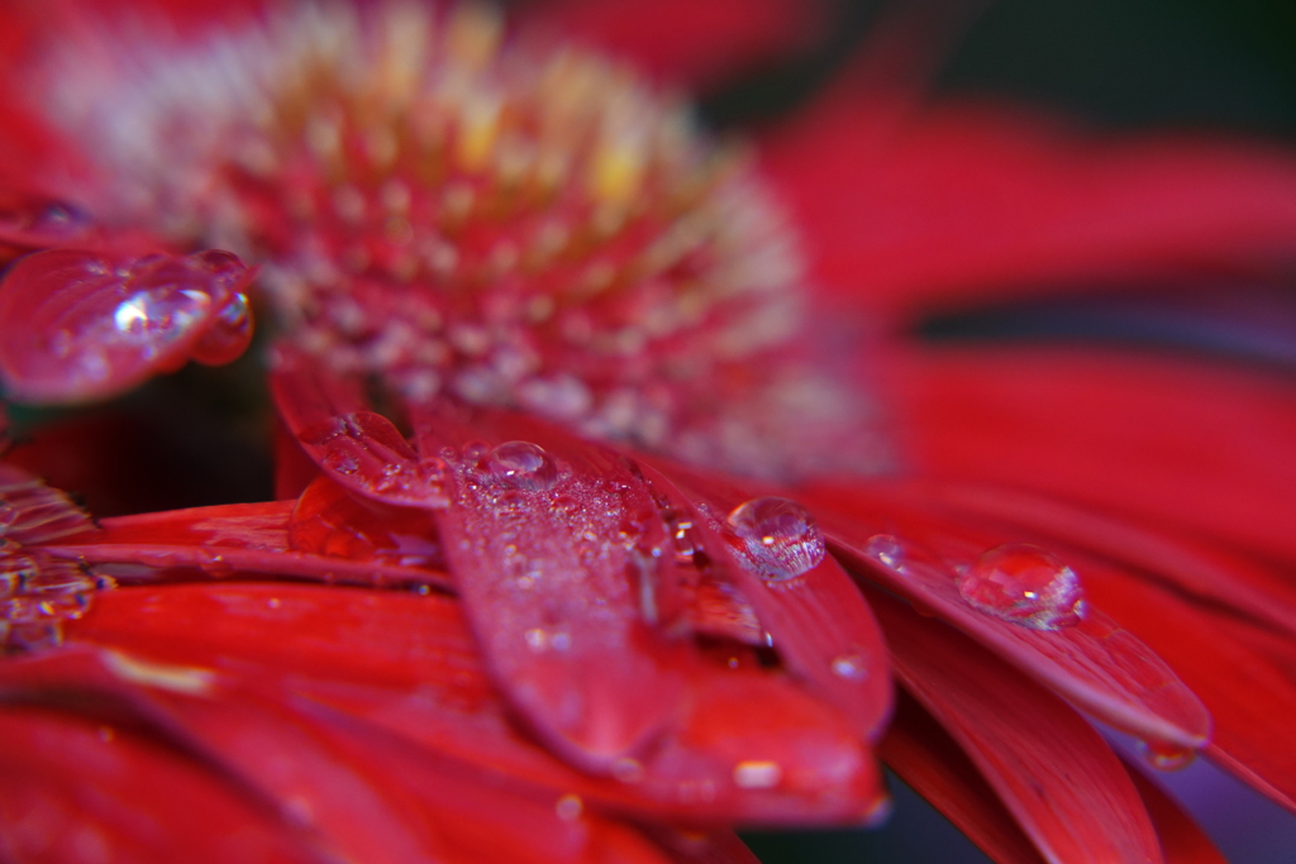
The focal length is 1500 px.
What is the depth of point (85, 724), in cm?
4.3
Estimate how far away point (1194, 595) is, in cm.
6.6
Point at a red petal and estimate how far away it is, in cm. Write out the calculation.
Pixel: (467, 712)
Opposite edges: (98, 602), (875, 791)
Apparent size = sqrt((875 - 98)**2 + (791 - 602)**2) = 800 px
True size ~ 2.4 cm
Distance from the camera = focal length * true size / apparent size = 1500 * 2.4 / 800 = 4.5 cm
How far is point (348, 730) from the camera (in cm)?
4.4
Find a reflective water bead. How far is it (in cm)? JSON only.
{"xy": [1024, 587], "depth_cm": 5.5}
